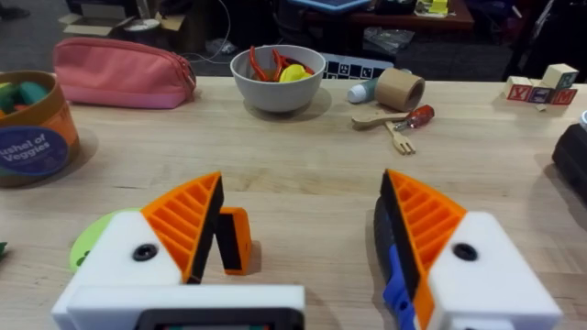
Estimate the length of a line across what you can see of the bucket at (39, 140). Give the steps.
Physical size ≈ 14.7 cm
Edge pixels: (39, 71), (39, 180)
Size in the image = 180 - 71 = 109 px
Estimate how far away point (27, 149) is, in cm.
39.0
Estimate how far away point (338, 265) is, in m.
0.328
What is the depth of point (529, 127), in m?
0.518
